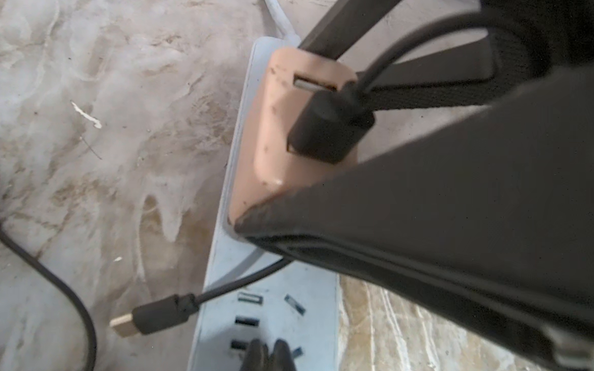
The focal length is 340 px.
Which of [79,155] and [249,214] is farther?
[79,155]

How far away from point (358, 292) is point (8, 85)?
17.3 centimetres

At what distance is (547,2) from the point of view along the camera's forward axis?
0.07m

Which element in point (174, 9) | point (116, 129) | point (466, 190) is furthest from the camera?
point (174, 9)

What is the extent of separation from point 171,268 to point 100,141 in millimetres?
61

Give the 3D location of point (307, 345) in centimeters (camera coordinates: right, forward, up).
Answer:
(0.2, 10.4, -4.4)

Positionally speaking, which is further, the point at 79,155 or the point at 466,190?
the point at 79,155

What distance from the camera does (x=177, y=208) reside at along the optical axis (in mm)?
139

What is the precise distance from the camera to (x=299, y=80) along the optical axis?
0.09 metres

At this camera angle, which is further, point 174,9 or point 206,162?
point 174,9

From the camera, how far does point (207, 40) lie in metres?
0.18

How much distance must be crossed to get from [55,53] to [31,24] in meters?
0.02

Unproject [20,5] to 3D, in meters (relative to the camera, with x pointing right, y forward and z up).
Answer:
(-0.139, 0.156, 0.085)

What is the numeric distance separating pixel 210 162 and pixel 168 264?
0.147 feet

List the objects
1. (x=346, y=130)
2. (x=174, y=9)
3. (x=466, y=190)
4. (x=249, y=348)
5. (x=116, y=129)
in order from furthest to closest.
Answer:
(x=174, y=9) → (x=116, y=129) → (x=249, y=348) → (x=346, y=130) → (x=466, y=190)

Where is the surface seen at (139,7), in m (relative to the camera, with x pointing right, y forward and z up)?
(-0.087, 0.175, 0.091)

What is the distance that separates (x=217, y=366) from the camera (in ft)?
0.31

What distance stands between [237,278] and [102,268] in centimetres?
5.7

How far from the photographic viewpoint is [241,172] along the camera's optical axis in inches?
3.42

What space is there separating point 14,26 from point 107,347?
14.7 centimetres

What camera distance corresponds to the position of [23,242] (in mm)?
118

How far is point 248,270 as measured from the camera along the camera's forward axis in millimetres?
106

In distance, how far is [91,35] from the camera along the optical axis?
0.16 m
